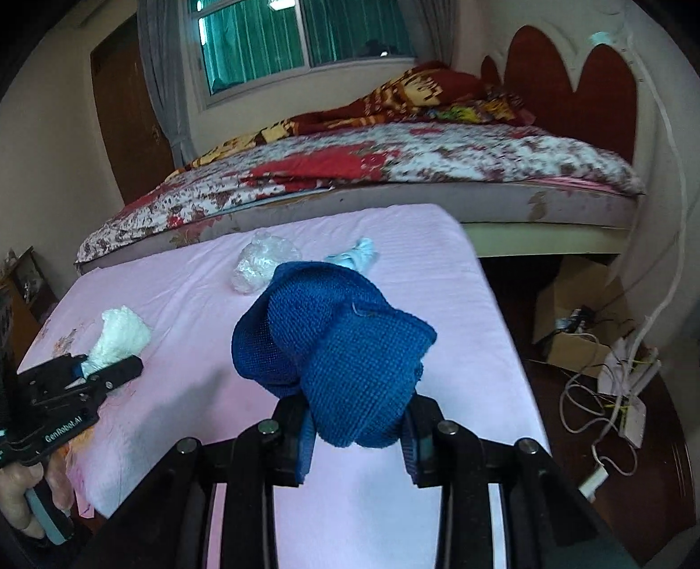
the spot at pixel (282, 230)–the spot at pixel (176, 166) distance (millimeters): 1912
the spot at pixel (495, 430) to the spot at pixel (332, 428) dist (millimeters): 154
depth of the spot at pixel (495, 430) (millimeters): 163
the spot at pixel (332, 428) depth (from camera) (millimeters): 81
